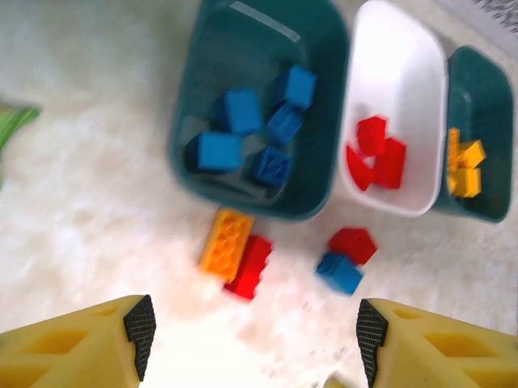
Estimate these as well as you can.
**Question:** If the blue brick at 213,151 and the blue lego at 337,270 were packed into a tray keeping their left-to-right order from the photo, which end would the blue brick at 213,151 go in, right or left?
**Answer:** left

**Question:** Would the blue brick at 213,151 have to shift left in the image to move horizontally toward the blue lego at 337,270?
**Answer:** no

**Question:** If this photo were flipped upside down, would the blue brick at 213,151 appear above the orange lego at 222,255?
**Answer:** no

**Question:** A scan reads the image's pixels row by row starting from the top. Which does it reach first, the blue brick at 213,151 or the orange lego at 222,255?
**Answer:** the blue brick

